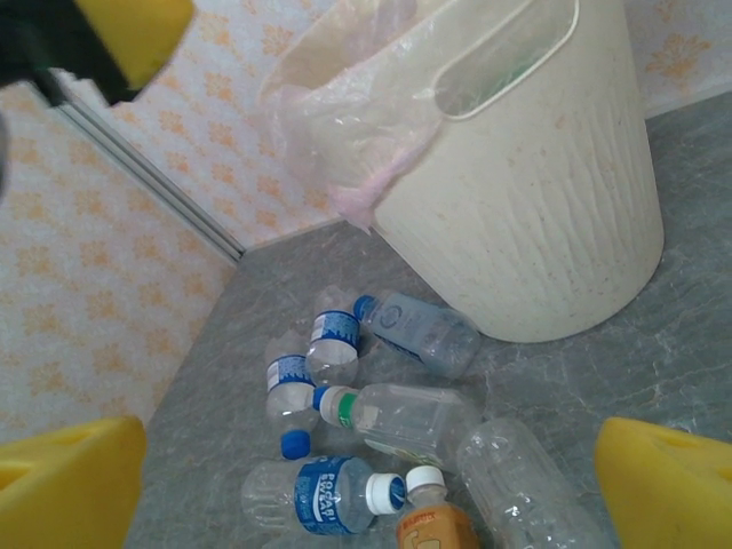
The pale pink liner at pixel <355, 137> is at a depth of 25.7 cm.
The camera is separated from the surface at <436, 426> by 35.3 cm.
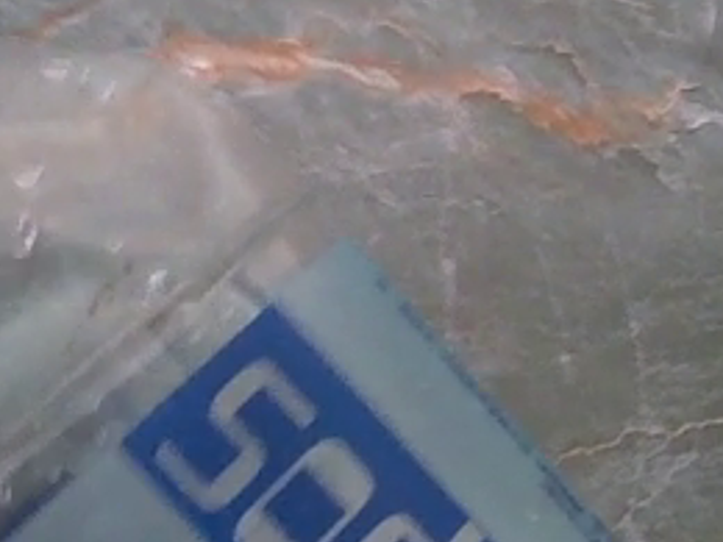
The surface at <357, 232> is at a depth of 14.3 cm.
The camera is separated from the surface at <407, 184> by 14.6 cm.
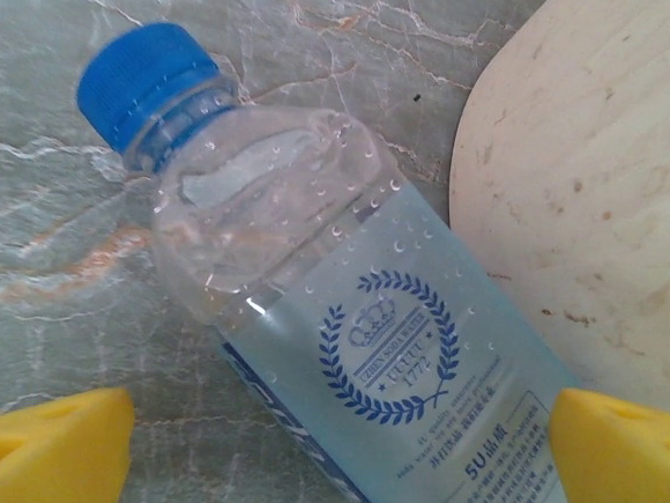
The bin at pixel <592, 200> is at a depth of 10.0 cm.
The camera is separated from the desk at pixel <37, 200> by 12.3 cm.
